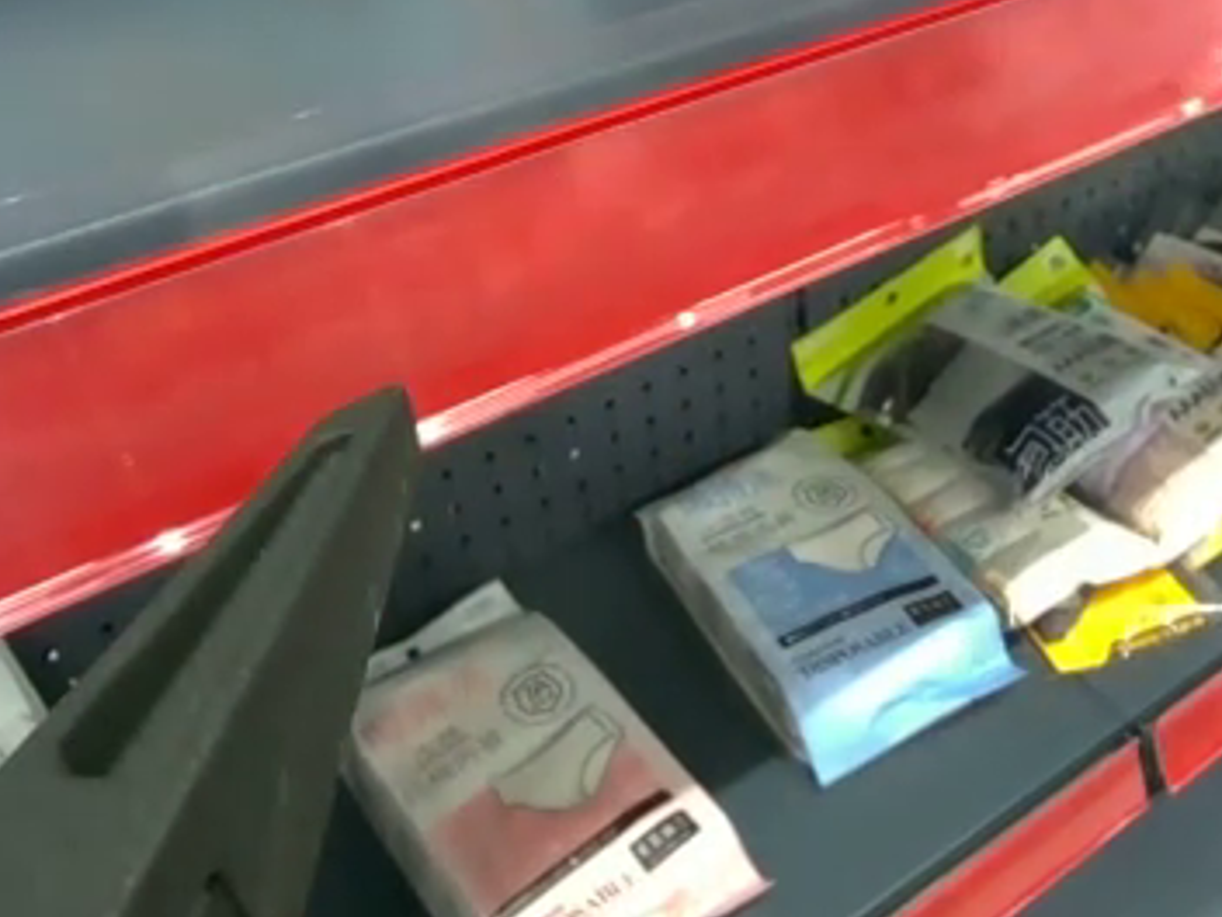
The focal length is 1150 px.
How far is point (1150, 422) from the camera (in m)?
0.635
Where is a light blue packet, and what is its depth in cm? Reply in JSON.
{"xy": [831, 588], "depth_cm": 57.9}
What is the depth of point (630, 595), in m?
0.630
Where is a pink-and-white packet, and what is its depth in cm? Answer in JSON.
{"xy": [553, 814], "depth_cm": 50.4}
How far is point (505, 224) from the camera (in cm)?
18.1
